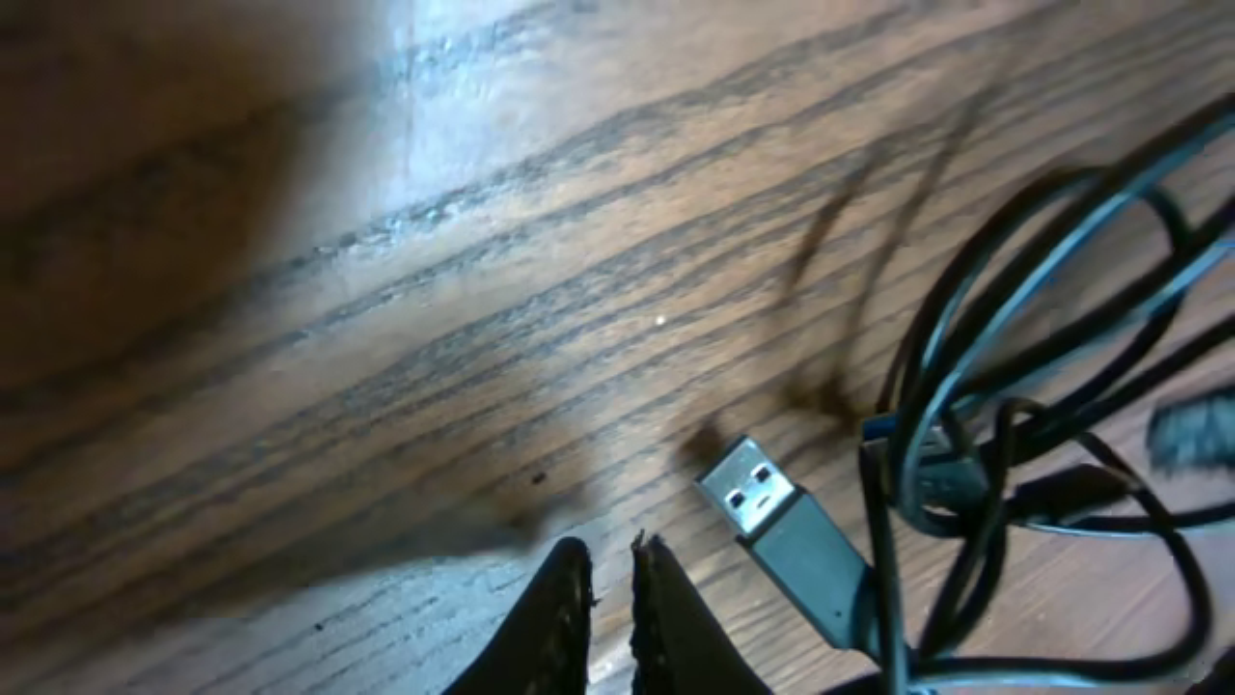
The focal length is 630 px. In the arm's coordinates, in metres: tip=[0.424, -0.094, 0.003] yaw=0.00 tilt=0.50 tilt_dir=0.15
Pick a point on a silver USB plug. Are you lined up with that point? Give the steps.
Silver USB plug: at (749, 489)
Going straight down, the gripper lands at: (581, 528)
Gap right in the image: about 0.029 m
Gap up in the image: about 0.003 m
Image right, in the arm's axes = (cos(yaw), sin(yaw)) = (cos(0.00), sin(0.00)) = (1.000, 0.000)
Image up, in the arm's axes = (-sin(yaw), cos(yaw)) = (0.000, 1.000)
Move = gap right * image right + gap up * image up = 0.029 * (1.000, 0.000) + 0.003 * (0.000, 1.000) = (0.029, 0.003) m
Target = tip + move = (0.424, -0.094) + (0.029, 0.003) = (0.453, -0.091) m
Length of the move = sqrt(0.029^2 + 0.003^2) = 0.029 m
Lined up (within 0.02 m)? 0.029 >= 0.02, so no
